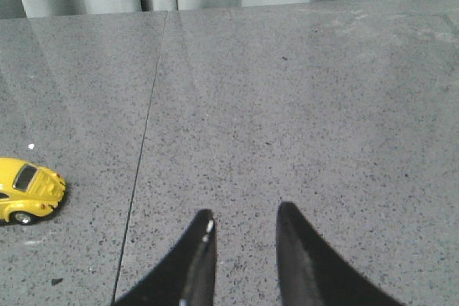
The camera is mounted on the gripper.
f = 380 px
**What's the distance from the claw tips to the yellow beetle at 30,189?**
25.0 centimeters

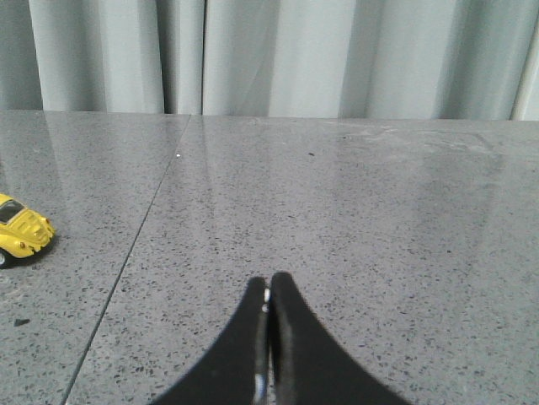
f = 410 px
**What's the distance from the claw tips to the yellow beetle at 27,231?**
23.3 centimeters

